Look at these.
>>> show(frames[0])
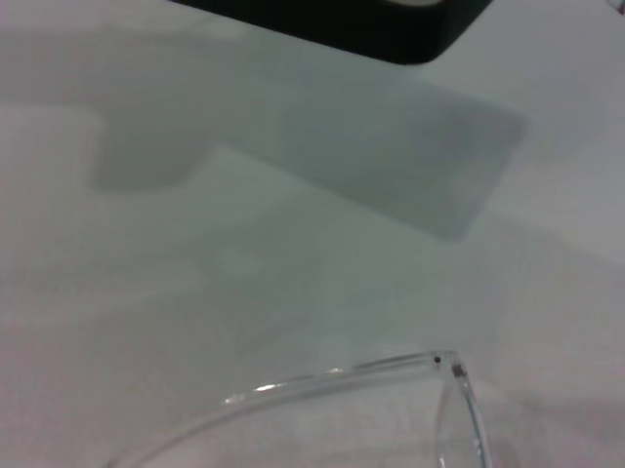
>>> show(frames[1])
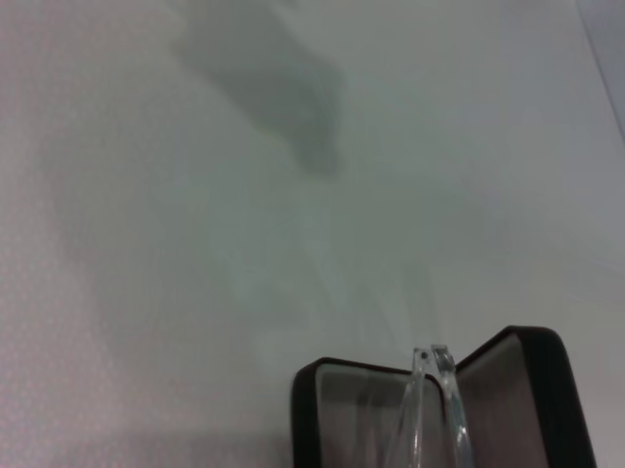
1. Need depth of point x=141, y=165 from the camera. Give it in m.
about 0.236m
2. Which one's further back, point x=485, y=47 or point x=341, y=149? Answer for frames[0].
point x=485, y=47
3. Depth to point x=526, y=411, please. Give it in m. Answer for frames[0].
about 0.262m
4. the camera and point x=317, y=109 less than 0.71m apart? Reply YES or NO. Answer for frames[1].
YES
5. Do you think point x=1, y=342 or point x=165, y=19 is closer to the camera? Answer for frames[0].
point x=1, y=342
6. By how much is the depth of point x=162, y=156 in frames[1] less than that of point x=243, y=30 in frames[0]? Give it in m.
0.155m
